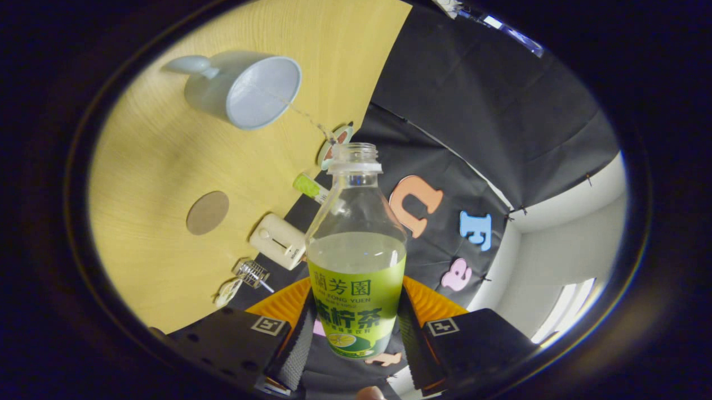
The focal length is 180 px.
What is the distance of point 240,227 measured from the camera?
487mm

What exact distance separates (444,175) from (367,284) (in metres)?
1.040

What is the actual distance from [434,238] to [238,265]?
0.960 meters

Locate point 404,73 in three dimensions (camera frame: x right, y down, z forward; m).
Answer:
(0.232, -0.723, 0.653)

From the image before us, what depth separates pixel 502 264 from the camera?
3.516 feet

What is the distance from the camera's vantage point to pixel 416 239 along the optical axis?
0.898m

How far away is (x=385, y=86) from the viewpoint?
77.8cm

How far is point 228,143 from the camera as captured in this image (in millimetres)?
242

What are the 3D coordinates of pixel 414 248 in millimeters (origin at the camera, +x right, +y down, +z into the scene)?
(310, 292, 891)

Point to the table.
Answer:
(152, 154)

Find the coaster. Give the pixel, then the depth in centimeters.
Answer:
(207, 212), 28.5 centimeters

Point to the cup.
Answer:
(245, 90)

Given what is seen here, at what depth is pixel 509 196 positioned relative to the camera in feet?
3.217

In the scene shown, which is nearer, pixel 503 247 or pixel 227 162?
pixel 227 162

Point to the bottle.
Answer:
(356, 261)

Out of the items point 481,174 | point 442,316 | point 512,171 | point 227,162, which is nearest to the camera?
point 442,316

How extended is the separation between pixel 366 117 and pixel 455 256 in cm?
107.0

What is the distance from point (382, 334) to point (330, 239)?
0.093 metres

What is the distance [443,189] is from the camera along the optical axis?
0.957 metres

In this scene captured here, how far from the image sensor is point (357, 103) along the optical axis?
0.672 meters

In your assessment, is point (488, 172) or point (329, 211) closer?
point (329, 211)
